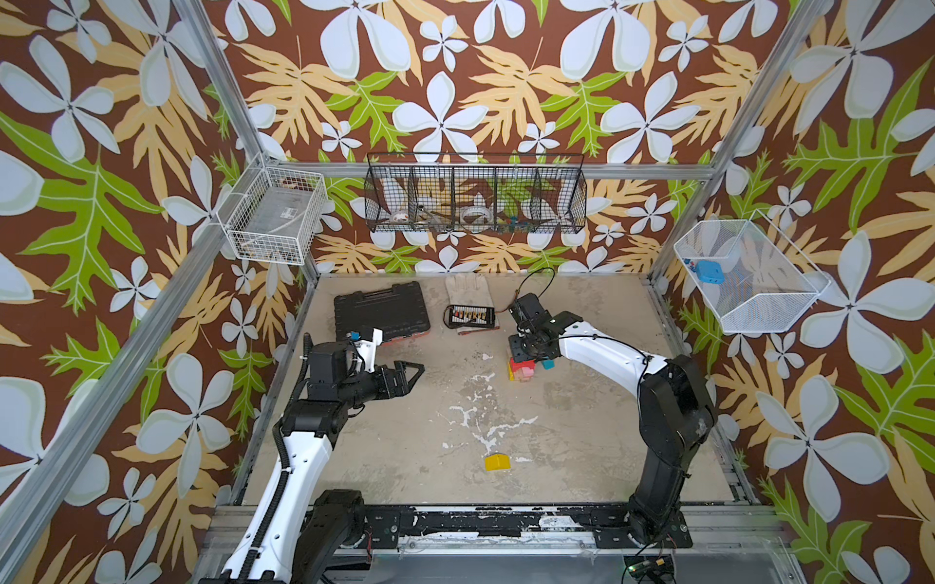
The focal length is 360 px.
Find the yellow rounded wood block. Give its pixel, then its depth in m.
(495, 462), 0.824 m
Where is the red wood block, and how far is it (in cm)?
(516, 367), 94.8 cm
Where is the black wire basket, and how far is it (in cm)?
(412, 193), 98.4 cm
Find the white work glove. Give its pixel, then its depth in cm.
(464, 288), 117.1 cm
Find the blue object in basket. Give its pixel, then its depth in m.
(709, 271), 0.870 m
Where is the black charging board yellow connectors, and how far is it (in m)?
(456, 315), 1.082 m
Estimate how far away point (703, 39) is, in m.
0.740
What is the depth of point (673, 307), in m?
1.180
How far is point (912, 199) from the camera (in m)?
0.531
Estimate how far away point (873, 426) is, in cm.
57.7
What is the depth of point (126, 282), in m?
0.565
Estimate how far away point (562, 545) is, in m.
0.746
